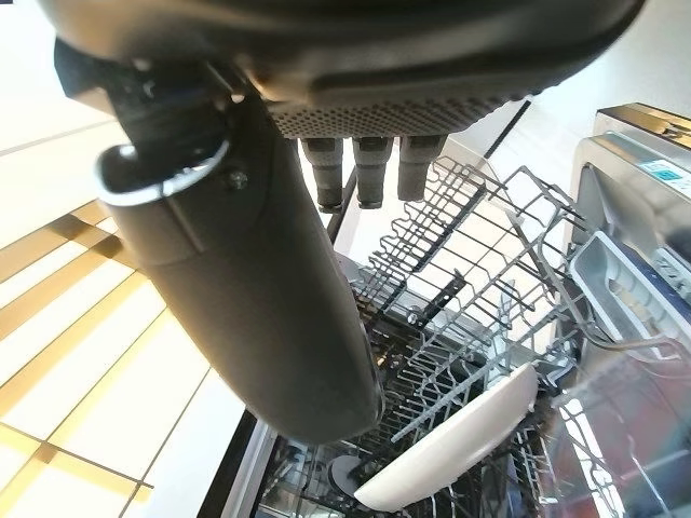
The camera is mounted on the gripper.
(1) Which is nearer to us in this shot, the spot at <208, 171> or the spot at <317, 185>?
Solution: the spot at <208, 171>
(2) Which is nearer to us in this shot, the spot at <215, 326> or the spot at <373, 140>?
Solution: the spot at <215, 326>
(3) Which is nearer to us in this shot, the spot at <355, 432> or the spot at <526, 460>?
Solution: the spot at <355, 432>
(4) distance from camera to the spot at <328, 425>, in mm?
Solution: 79 mm
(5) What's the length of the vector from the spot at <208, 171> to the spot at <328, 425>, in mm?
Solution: 63 mm
